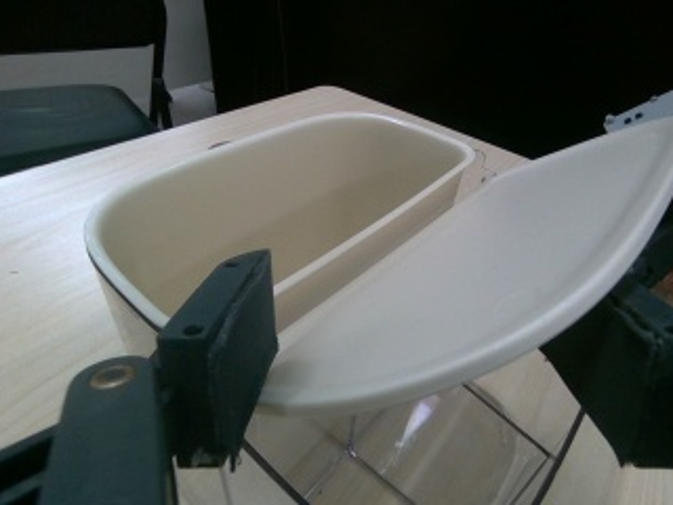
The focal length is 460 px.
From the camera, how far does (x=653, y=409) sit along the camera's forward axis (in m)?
0.066

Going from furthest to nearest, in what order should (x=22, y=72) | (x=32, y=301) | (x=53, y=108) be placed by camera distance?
(x=22, y=72), (x=53, y=108), (x=32, y=301)

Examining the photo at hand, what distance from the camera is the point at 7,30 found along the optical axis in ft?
2.680

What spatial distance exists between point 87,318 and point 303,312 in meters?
0.211

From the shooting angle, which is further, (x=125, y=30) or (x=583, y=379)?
(x=125, y=30)

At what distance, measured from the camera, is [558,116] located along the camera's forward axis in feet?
2.547

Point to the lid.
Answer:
[486,274]

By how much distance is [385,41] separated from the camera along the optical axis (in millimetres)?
963

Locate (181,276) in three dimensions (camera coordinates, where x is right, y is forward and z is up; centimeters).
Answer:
(-6.2, 18.7, -1.0)

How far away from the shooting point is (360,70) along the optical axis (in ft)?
3.422

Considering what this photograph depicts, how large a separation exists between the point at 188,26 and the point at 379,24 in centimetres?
115.7

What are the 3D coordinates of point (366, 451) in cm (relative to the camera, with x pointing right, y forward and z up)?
(1.6, 23.3, -10.2)

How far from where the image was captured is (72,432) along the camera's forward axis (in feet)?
0.187

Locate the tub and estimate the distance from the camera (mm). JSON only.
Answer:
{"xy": [287, 198], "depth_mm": 219}

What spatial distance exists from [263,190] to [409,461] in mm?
154

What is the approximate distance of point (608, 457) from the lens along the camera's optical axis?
0.239m

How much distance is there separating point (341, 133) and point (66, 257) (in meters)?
0.230

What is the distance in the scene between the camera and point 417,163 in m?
0.221

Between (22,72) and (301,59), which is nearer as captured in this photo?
(301,59)
